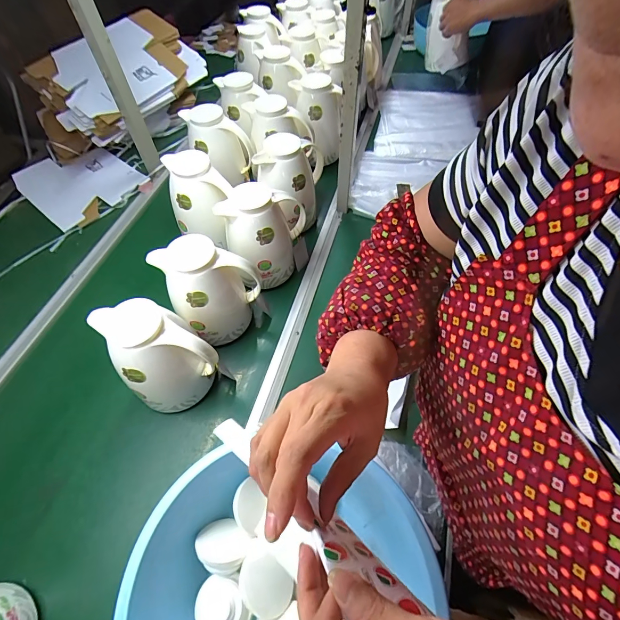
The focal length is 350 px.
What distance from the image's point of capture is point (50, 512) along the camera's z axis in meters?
0.590

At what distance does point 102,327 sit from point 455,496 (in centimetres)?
55.6

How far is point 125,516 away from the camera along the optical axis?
0.590 meters

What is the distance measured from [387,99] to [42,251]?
130.9 cm

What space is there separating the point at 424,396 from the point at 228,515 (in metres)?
0.401

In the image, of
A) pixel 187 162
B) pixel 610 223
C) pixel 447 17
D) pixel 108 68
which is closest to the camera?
pixel 610 223

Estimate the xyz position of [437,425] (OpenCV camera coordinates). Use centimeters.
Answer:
(12.9, 11.7, 35.3)

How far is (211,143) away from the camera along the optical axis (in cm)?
105.2

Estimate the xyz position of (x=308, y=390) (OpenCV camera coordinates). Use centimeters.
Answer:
(-0.1, 5.9, 25.3)

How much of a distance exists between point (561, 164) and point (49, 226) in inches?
47.72

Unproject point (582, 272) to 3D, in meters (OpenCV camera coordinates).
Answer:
(0.169, -0.023, 0.214)

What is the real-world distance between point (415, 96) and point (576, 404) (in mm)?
1510

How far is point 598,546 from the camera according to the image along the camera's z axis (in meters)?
0.208

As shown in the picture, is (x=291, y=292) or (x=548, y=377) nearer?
(x=548, y=377)

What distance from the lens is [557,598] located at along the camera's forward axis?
240 millimetres

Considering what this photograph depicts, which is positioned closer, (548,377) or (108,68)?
(548,377)

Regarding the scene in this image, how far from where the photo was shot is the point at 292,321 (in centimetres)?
79.6

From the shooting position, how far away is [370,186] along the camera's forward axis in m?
1.121

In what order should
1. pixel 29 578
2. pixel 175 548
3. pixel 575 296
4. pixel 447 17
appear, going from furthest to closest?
pixel 447 17, pixel 29 578, pixel 175 548, pixel 575 296

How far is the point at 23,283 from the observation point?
3.099ft

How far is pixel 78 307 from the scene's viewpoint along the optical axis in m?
0.764

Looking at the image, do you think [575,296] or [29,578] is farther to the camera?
[29,578]

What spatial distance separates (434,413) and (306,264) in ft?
2.042
